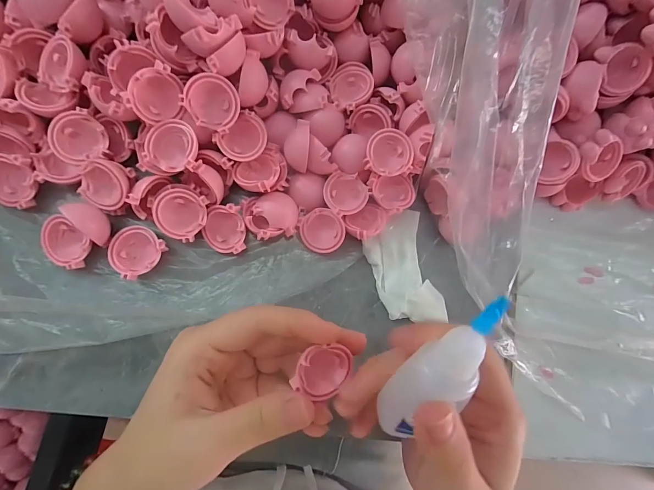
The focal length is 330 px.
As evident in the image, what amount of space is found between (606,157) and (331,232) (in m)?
0.19

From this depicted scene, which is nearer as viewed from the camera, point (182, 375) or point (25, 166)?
point (182, 375)

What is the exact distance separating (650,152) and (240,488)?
1.502 feet

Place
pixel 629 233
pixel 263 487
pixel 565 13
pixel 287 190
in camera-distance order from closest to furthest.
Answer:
pixel 565 13 < pixel 287 190 < pixel 629 233 < pixel 263 487

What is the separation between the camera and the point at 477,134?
18.0cm

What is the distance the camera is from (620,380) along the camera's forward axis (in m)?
0.24

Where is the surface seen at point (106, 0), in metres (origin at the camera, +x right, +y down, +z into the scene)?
(-0.133, -0.148, 0.197)

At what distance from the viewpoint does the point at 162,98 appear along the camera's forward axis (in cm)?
18.9

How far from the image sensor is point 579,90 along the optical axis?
205 mm

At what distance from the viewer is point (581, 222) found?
0.842 feet

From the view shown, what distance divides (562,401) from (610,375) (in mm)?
43

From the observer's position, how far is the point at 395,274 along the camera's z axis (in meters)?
0.23

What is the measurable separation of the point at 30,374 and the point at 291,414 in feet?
0.55

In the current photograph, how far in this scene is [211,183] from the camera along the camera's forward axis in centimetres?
19.5

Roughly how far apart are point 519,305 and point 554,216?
7.5 cm

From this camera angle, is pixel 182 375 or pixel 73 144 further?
pixel 73 144

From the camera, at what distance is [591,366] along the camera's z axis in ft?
0.79

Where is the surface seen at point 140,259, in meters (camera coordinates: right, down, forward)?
(-0.118, 0.009, 0.206)

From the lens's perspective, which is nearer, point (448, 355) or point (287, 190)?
point (448, 355)

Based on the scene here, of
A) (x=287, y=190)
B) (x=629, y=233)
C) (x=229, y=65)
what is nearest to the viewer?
(x=229, y=65)

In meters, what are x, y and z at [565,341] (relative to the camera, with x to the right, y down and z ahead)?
(0.176, 0.071, 0.242)

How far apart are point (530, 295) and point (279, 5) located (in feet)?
0.87

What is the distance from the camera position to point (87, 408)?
19.6 centimetres
